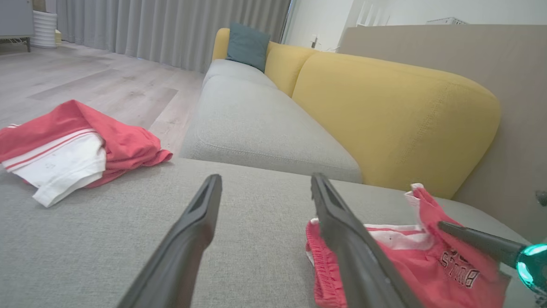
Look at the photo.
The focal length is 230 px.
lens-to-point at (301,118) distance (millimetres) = 970
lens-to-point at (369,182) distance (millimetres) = 770
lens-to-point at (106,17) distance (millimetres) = 2904
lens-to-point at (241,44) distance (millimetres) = 2544
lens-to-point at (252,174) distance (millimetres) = 441
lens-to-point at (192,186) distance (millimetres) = 339
